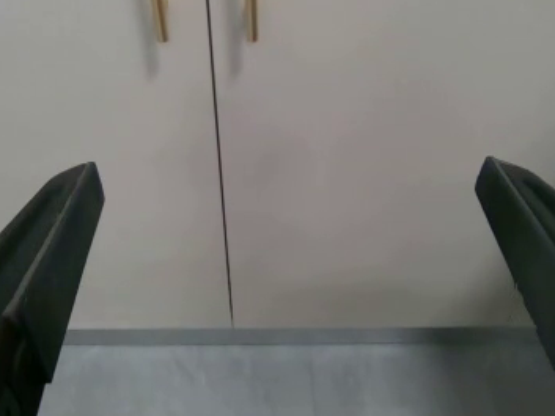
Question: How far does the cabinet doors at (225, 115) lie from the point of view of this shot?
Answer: It's 21 inches away.

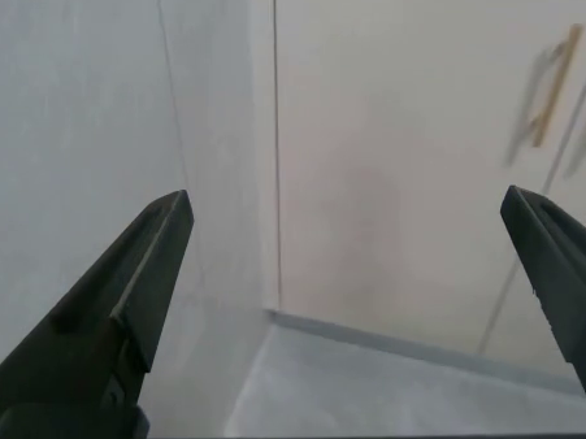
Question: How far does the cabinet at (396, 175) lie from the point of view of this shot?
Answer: It's 25 inches away.

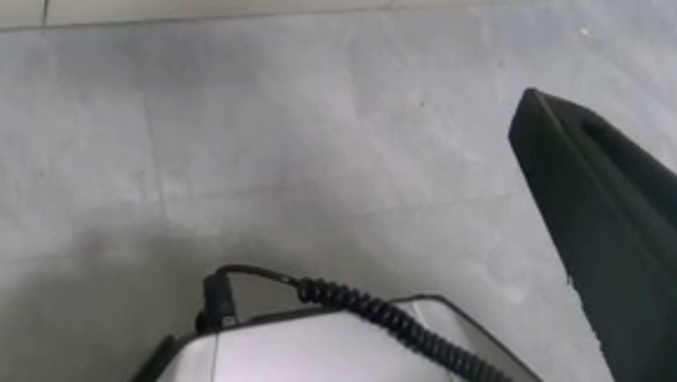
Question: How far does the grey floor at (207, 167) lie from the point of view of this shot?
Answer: It's 36 inches away.

